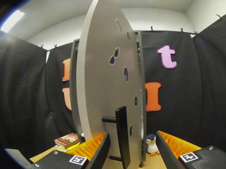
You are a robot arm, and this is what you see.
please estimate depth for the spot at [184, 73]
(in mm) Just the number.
959
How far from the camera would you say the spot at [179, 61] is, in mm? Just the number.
981
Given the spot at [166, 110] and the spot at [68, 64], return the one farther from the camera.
spot at [68, 64]
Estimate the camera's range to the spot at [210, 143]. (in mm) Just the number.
594
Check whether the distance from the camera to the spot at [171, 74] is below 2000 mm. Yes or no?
Yes
